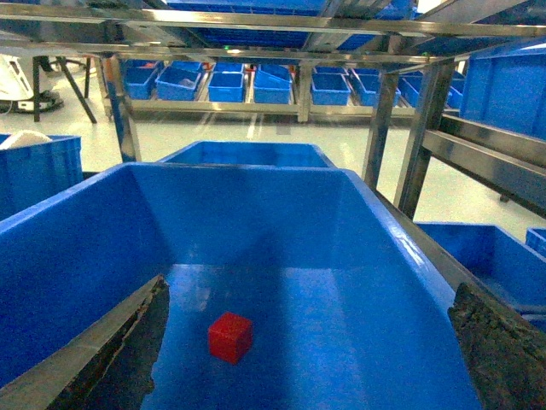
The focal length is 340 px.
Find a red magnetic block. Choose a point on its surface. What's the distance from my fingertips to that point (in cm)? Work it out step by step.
Where the fingertips would meet: pixel (312, 291), depth ≈ 10.1 cm
Red magnetic block: pixel (231, 336), depth ≈ 36.3 cm
Ahead = object depth - fingertip depth = 36.3 - 10.1 = 26.2 cm
Right of the fingertips ≈ -6.2 cm
Down from the fingertips ≈ 10.7 cm
Distance = sqrt(ahead^2 + right^2 + down^2) = sqrt(26.2^2 + (-6.2)^2 + 10.7^2) = 29.0 cm
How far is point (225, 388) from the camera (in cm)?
35.0
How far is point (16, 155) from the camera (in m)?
0.704
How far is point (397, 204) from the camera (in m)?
0.942
